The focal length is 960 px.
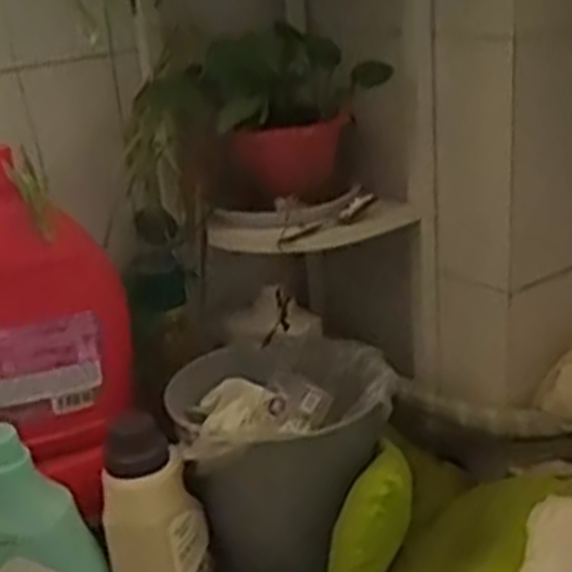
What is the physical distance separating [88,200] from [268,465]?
0.447m

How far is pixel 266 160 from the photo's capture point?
1.198 metres

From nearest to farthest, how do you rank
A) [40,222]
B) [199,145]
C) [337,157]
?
[40,222] < [199,145] < [337,157]

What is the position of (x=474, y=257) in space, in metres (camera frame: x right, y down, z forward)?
(0.235, -0.035, 1.191)

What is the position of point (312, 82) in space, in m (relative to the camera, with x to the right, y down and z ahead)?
(0.033, -0.252, 1.193)

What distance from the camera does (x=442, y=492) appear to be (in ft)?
3.901

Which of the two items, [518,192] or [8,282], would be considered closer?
[8,282]

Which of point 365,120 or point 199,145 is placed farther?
point 365,120

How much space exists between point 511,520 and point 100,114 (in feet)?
2.365

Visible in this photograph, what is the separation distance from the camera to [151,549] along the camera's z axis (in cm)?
100.3

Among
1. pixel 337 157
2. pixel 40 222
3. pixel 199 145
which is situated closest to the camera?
pixel 40 222

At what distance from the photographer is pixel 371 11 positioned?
1247mm

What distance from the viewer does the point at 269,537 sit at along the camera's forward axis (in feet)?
3.522

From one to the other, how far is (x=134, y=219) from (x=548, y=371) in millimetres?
580

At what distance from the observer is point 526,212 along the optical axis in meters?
1.273

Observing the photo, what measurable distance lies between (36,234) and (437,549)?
58.5 centimetres

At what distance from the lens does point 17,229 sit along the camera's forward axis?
101.2cm

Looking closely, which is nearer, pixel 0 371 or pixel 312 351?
pixel 0 371

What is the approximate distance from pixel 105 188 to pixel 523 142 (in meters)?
0.523

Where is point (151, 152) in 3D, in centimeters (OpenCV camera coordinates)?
(-16.4, -16.2, 117.4)

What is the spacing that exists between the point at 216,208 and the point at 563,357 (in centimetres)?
49.6

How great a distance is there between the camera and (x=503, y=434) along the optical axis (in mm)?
1249

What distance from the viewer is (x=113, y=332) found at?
1.082 metres
